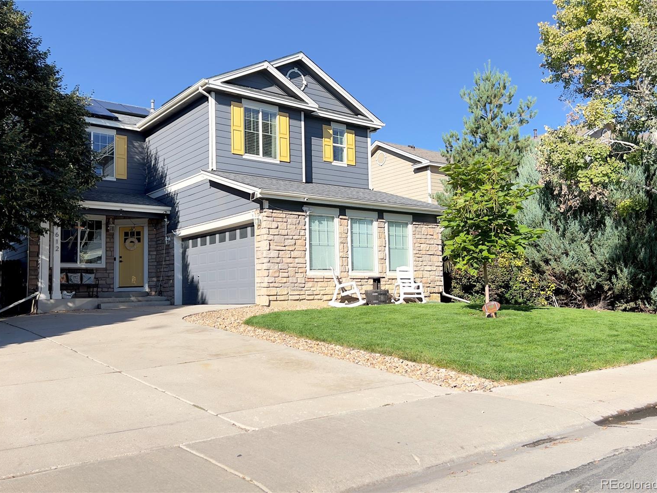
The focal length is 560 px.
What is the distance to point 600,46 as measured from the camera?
15465 mm

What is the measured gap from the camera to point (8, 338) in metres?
10.2

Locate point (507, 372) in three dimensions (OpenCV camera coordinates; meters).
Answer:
(2.50, 1.76, 7.79)

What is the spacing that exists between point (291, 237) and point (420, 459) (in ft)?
34.7

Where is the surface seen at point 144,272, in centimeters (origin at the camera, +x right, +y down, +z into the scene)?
(-619, 86, 1875)

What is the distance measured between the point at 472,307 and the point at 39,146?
11434 mm

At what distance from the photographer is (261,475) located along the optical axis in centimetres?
413

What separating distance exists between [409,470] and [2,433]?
3589mm

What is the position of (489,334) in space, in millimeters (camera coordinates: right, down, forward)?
(2968, 1622, 10299)

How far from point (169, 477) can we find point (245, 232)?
38.2 ft

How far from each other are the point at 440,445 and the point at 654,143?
12.2 metres

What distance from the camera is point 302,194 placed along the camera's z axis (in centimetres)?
1475

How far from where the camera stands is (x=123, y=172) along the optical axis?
19178mm

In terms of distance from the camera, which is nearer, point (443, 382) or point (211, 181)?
point (443, 382)

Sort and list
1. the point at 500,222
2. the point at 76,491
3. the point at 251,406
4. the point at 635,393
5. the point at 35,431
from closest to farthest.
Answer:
the point at 76,491, the point at 35,431, the point at 251,406, the point at 635,393, the point at 500,222

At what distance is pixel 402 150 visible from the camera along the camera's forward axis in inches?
1093

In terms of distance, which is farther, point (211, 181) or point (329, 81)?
point (329, 81)

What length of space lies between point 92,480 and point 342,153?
16.8 metres

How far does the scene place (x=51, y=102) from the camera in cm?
1363

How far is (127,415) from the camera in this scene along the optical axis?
5.59m

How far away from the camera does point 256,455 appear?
4544mm

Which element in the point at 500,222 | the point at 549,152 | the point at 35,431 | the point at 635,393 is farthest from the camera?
the point at 549,152
